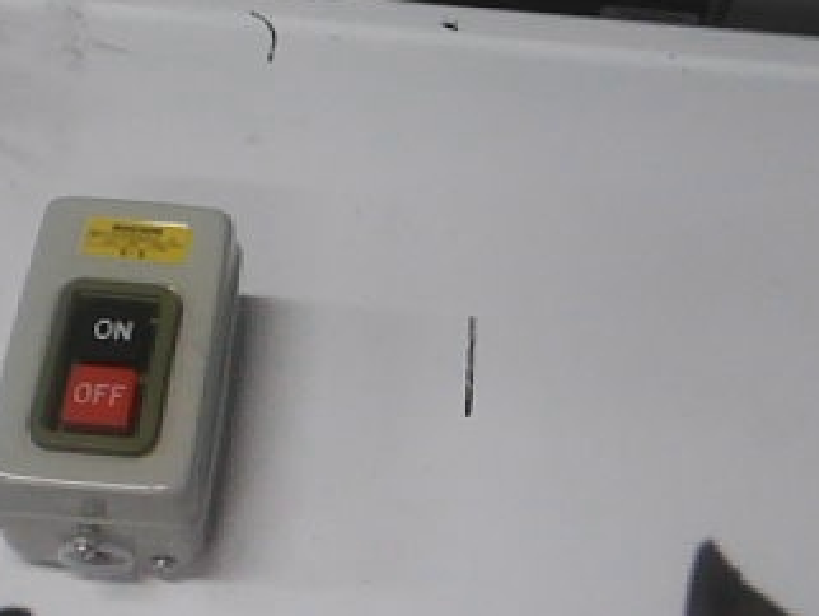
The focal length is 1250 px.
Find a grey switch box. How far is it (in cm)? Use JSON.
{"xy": [97, 464], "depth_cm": 31.5}
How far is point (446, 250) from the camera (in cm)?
42.1
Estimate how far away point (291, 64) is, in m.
0.465
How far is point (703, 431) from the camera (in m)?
0.387
